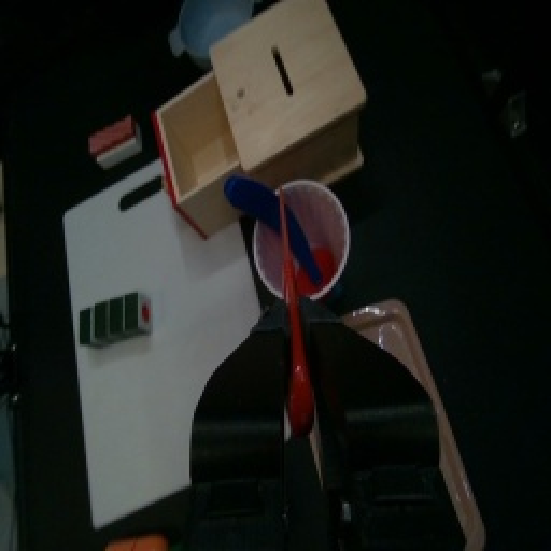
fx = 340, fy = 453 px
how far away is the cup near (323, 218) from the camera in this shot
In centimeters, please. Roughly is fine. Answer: 38 cm
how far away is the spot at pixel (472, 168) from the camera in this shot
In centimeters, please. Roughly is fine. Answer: 43 cm
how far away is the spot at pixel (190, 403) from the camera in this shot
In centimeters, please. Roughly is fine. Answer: 44 cm
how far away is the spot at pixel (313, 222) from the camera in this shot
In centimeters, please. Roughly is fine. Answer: 40 cm
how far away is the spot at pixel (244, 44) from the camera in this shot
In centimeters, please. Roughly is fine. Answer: 40 cm
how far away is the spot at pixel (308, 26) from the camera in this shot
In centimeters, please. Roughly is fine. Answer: 38 cm
